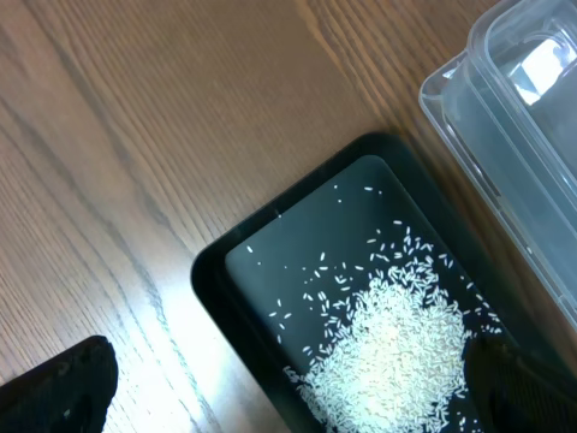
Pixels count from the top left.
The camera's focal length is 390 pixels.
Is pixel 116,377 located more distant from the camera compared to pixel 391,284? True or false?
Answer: false
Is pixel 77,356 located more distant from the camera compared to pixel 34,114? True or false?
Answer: false
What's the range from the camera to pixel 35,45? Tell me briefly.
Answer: Pixel 35,45 sits about 342 millimeters away.
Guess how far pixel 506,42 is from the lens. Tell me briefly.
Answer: Roughly 304 millimeters.
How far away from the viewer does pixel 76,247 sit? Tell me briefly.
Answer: Maybe 336 millimeters.
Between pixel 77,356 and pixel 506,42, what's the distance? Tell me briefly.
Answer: About 352 millimeters, straight-line.
